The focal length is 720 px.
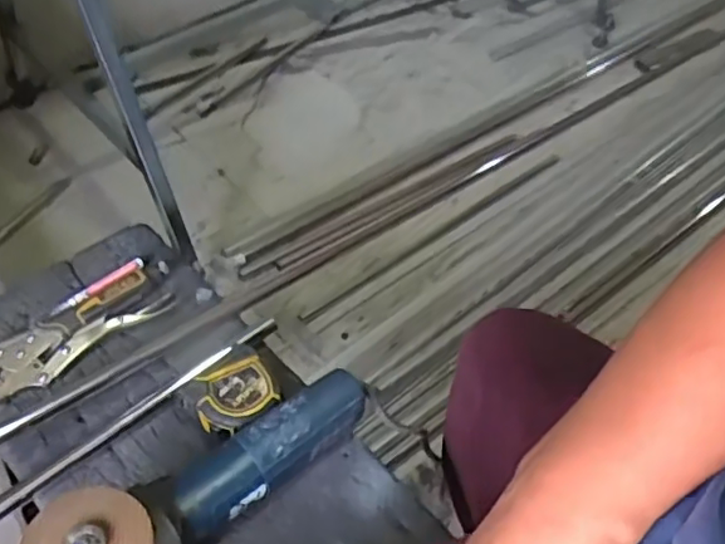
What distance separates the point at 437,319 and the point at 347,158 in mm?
429

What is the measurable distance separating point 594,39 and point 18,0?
1.19 meters

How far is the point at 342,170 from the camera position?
4.760 ft

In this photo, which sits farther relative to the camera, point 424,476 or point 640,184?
point 640,184

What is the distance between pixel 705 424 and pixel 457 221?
109.6cm

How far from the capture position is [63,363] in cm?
68.0

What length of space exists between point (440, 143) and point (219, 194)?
1.473ft

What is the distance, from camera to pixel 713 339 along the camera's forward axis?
29.1cm

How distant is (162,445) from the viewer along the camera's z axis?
0.67m

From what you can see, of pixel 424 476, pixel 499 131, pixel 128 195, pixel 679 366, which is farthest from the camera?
pixel 499 131

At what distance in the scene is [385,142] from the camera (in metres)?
1.53

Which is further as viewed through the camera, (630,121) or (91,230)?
(630,121)

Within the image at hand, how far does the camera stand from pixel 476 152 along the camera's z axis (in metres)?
1.45

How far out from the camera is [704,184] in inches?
54.47

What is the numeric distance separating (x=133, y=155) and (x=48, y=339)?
46.9cm

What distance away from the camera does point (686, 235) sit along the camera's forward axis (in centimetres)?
133.1

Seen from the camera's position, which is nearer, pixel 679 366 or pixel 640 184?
pixel 679 366

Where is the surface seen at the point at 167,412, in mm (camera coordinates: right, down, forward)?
(-180, 131, 669)

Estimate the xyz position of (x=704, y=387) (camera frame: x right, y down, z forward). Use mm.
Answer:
(138, 47, 286)

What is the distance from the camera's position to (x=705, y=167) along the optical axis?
1403 mm

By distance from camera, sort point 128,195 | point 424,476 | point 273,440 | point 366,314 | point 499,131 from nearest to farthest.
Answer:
point 273,440
point 424,476
point 366,314
point 128,195
point 499,131

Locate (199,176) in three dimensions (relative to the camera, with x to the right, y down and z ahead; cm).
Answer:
(-30.9, -18.0, 138.1)

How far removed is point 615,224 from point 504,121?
1.108 ft
